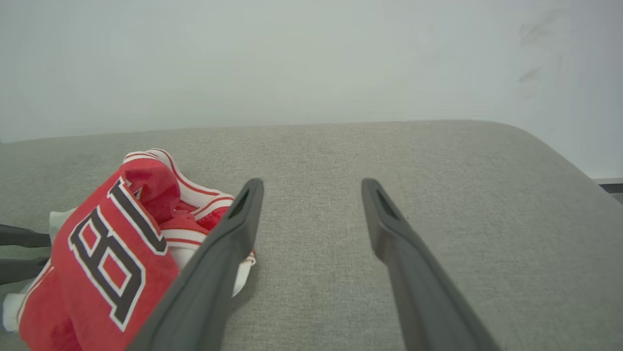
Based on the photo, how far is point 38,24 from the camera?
0.47m

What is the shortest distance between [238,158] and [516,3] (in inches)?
22.48

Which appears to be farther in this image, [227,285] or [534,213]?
[534,213]

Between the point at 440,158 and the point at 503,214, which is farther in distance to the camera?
the point at 440,158

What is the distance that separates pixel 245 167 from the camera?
31.5cm

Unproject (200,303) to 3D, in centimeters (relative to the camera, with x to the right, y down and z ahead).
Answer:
(-2.8, 3.2, 6.1)

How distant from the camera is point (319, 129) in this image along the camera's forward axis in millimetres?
409

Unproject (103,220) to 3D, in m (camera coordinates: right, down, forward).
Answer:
(-0.123, 0.027, 0.142)

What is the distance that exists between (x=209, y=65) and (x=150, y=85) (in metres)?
0.15

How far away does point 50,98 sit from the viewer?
22.37 inches

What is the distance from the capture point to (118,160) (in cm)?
35.0

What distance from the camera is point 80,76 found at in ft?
1.75

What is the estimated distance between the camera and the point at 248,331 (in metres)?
0.17

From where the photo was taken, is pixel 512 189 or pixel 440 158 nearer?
pixel 512 189

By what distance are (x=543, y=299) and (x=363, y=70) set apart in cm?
46.2

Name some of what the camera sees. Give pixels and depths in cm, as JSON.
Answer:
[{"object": "garment", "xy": [101, 245], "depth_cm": 13.6}]

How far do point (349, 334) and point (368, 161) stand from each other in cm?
19.9

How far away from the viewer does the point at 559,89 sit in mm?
526
